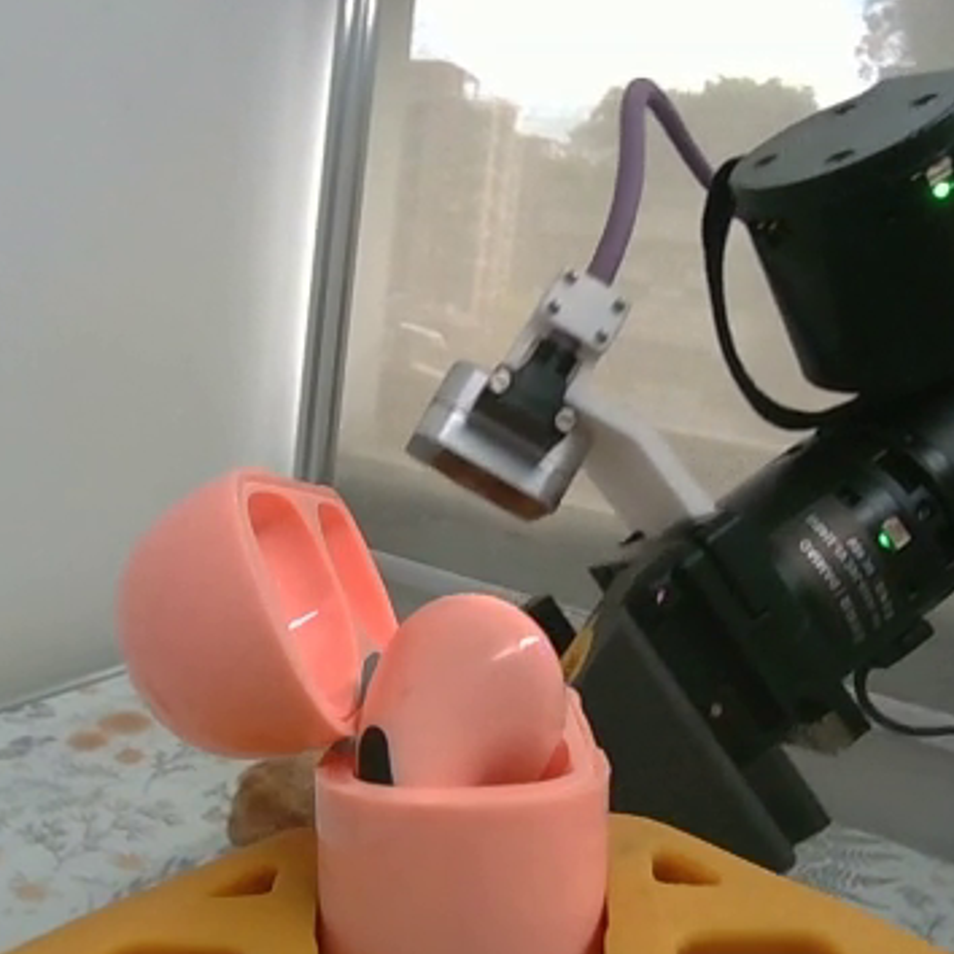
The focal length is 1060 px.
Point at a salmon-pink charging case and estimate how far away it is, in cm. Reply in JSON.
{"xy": [462, 893], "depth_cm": 6.6}
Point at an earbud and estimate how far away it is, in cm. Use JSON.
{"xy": [467, 688], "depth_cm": 7.4}
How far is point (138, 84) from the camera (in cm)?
84.6
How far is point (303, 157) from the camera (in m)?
1.016
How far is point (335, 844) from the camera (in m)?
0.071
